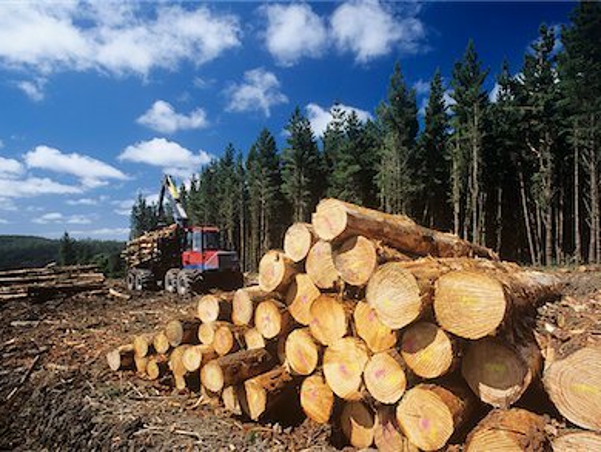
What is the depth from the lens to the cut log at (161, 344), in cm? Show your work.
Edge pixels: (156, 333), (165, 353)
Actual span across the line of sight ≈ 33.4 cm
Apparent span = sqrt((165 - 156)^2 + (353 - 333)^2) = 22 px
Focal length ≈ 430 px
Depth = focal length * actual span / apparent span = 430 * 33.4 / 22 = 652.8 cm
